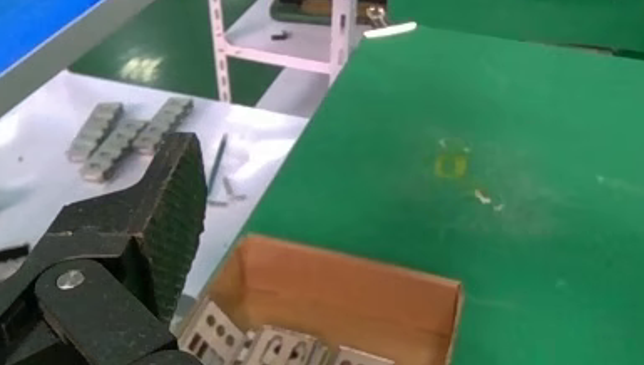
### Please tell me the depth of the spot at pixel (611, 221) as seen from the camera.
approx. 26.3 inches

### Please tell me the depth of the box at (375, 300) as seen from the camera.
approx. 22.8 inches

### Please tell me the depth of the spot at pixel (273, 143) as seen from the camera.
approx. 37.3 inches

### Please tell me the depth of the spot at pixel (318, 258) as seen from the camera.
approx. 22.6 inches

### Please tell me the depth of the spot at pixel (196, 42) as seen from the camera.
approx. 94.7 inches

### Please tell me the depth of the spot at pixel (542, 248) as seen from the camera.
approx. 25.4 inches

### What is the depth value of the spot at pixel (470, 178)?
approx. 28.3 inches

